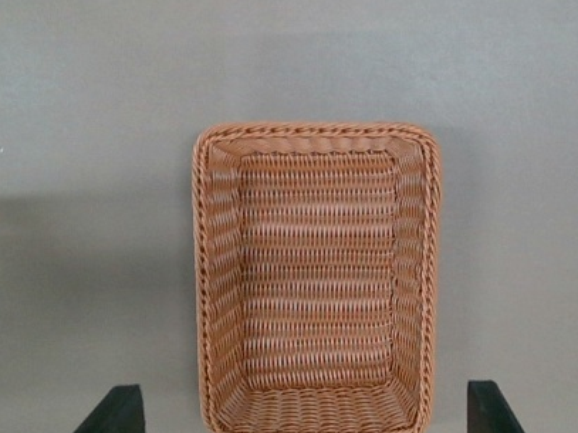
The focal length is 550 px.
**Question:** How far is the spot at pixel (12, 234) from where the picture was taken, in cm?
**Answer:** 64.3 centimetres

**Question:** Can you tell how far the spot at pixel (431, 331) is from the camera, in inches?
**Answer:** 22.1 inches

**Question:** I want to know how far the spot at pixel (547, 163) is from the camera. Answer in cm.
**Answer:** 56.8 centimetres

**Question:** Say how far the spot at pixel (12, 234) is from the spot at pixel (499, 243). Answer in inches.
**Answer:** 21.3 inches

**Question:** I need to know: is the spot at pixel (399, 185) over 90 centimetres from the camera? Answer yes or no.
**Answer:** no

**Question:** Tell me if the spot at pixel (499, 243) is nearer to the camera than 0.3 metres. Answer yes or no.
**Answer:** no

